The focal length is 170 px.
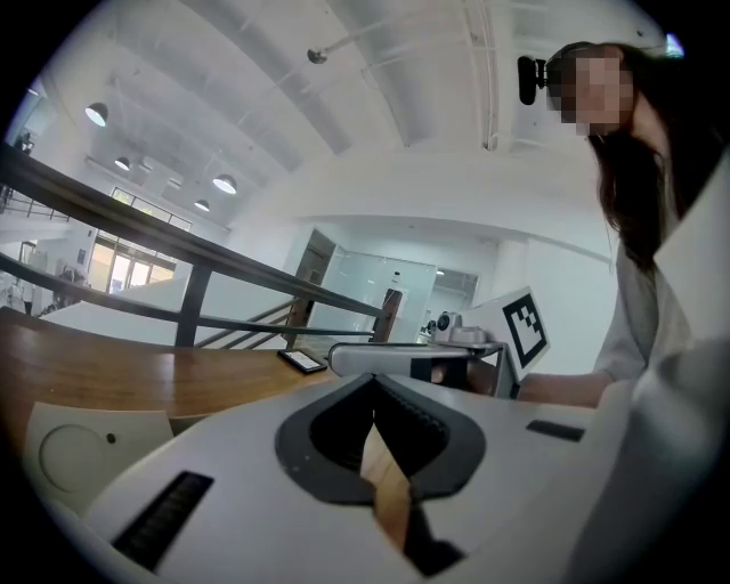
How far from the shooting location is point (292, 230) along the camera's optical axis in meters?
2.96

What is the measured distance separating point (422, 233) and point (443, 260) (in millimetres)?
715

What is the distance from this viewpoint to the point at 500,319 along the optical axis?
112mm

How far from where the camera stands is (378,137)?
231.0cm

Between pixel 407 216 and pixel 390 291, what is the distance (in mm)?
909

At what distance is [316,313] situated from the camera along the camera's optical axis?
13.313 feet

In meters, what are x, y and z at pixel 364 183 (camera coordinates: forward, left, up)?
(2.347, 0.034, 1.628)

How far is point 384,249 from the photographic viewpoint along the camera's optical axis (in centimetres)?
379.7

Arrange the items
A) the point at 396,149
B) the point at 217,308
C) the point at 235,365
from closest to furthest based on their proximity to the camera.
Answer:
the point at 235,365, the point at 217,308, the point at 396,149

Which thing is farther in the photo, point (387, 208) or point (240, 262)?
point (387, 208)

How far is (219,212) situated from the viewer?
12.677ft

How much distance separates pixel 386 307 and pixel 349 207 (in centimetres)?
156.2

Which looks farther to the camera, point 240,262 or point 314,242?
point 314,242

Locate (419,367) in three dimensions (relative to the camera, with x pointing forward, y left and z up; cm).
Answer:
(10.5, -3.4, -5.1)

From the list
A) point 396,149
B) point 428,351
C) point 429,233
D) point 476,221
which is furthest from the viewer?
point 429,233

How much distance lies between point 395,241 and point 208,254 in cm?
362.2

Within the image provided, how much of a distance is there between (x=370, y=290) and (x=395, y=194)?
7.360 feet

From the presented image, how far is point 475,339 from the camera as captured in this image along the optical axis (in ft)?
0.41

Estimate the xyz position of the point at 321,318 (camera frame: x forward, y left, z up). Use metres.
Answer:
(3.987, 1.082, -0.661)

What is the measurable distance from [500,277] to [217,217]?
703.3 cm

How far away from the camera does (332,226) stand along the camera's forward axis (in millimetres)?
3680

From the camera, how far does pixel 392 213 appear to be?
1990 mm

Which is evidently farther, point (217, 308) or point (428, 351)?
point (217, 308)
